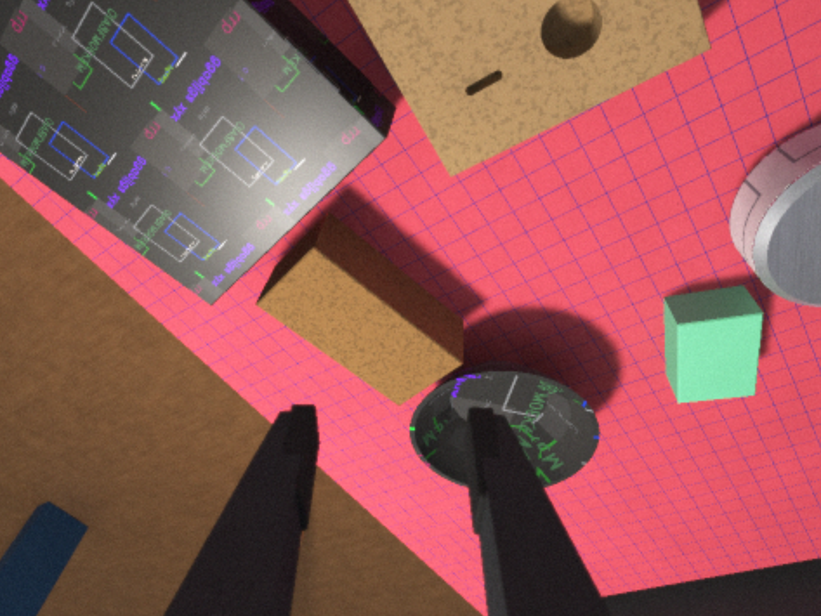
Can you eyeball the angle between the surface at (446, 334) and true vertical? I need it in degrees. 0°
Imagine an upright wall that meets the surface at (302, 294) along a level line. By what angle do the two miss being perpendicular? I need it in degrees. 0°
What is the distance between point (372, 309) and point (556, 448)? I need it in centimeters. 16.4 centimeters
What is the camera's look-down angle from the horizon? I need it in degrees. 51°
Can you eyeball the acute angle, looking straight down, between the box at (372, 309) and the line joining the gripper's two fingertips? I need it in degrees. 42°
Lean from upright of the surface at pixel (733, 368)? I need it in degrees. 90°
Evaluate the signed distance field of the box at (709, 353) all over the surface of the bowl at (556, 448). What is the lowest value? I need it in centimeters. 4.9 centimeters
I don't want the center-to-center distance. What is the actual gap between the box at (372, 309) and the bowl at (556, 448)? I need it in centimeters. 0.3 centimeters
